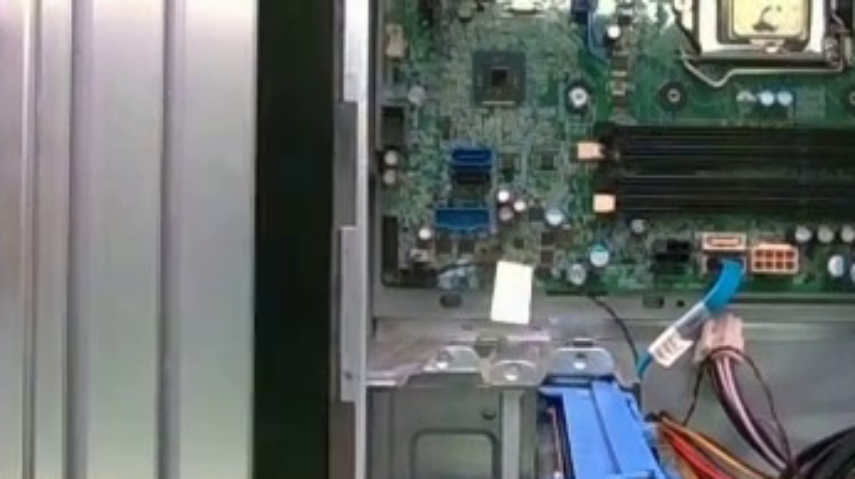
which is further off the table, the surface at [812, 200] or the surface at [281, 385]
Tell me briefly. It's the surface at [281, 385].
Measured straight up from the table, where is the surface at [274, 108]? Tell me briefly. It's 17.3 cm up.
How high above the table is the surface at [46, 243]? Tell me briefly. Its height is 0.0 cm.
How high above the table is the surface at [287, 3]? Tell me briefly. Its height is 17.3 cm.
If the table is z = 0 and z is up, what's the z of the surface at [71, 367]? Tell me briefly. Its height is 0.0 cm.
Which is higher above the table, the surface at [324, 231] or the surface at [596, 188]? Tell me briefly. The surface at [324, 231] is higher.
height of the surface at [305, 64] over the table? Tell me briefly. Its height is 17.3 cm.
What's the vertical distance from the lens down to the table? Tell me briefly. It's 41.8 cm up.
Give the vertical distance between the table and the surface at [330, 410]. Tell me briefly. Its height is 17.1 cm.
